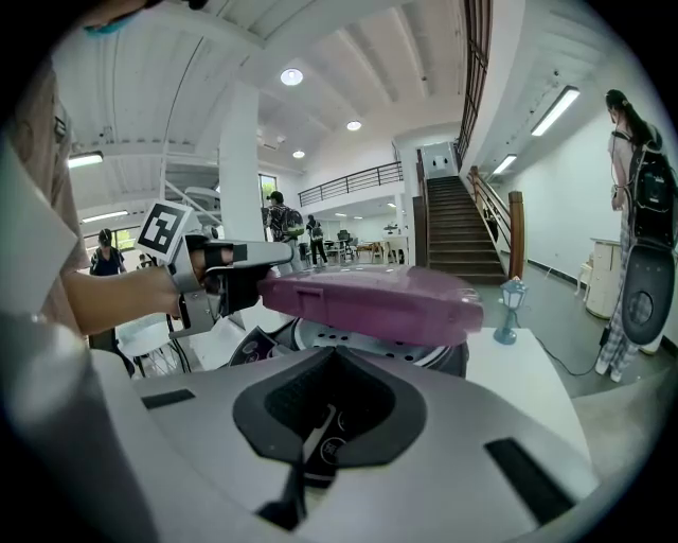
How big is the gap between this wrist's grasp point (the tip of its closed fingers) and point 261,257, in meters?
0.128

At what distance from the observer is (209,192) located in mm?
1053

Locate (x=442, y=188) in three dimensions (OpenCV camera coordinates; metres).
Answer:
(3.171, -2.468, 4.097)

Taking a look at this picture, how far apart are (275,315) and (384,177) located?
666.0 cm

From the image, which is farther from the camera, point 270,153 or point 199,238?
point 270,153

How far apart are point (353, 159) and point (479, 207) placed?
5.515 metres

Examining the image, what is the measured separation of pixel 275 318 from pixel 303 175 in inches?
325.58

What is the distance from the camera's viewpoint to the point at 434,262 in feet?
8.081

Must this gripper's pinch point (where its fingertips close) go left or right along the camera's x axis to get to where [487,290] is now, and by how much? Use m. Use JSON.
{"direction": "right", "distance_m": 2.051}

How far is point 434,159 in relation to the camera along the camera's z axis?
5696mm

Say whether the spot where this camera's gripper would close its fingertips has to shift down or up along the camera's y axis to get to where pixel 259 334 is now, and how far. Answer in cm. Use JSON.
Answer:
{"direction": "down", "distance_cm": 2.6}

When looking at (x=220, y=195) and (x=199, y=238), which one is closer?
(x=199, y=238)

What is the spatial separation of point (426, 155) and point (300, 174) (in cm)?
626.0

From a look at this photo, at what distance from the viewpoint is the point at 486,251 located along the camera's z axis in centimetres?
210.4

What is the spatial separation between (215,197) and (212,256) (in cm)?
142.4

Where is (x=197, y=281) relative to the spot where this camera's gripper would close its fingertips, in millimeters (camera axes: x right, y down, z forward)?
(-139, -40, 27)

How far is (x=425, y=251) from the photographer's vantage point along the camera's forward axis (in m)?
2.158

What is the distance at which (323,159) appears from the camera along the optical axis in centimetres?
685.1

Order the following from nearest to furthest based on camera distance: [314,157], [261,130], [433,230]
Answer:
[433,230] < [261,130] < [314,157]

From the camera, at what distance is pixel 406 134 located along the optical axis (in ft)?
16.639

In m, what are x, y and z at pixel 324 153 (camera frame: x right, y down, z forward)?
(-0.669, -5.577, 6.732)

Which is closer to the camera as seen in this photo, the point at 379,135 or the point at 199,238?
the point at 199,238

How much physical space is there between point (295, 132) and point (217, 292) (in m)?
7.953

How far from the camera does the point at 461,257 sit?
229.4cm

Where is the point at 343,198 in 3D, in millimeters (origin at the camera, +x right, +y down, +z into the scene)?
(233, -3160, 6874)

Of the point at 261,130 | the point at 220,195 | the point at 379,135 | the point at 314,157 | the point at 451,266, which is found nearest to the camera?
the point at 220,195

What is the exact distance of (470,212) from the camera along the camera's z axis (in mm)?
2872
